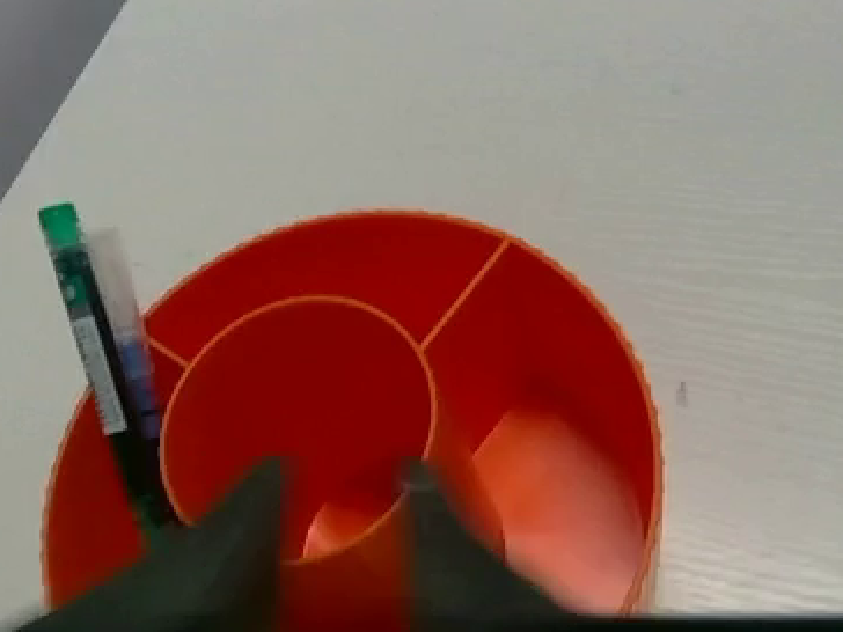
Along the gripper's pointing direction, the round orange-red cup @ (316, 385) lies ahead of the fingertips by 2.5 in.
